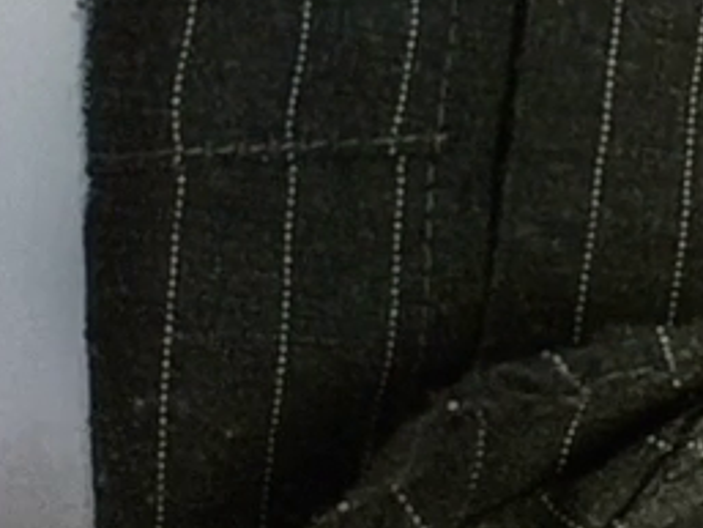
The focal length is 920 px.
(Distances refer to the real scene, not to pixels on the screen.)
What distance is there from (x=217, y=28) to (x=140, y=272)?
25 mm

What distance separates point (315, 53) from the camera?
9.1 centimetres

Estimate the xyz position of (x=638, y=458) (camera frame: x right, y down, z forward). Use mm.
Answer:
(30, 22, 95)

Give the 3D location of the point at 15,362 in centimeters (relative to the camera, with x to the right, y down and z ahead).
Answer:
(-3.7, 1.1, 9.7)

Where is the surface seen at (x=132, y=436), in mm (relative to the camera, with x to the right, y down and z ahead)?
(-23, 18, 93)

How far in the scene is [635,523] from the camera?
96 mm

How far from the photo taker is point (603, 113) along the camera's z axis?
9.7 cm

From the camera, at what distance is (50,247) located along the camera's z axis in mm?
96

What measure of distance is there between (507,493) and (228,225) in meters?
0.039

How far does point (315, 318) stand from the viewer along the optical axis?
0.307ft

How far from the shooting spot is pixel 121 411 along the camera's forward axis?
93mm

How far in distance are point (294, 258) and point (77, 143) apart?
27mm

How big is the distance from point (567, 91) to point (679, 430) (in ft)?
0.129

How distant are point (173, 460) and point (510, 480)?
3.4 centimetres

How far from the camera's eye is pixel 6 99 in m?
0.094

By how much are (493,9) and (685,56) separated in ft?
0.076

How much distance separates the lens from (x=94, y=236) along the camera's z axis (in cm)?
9.3

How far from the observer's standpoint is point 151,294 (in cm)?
9.1
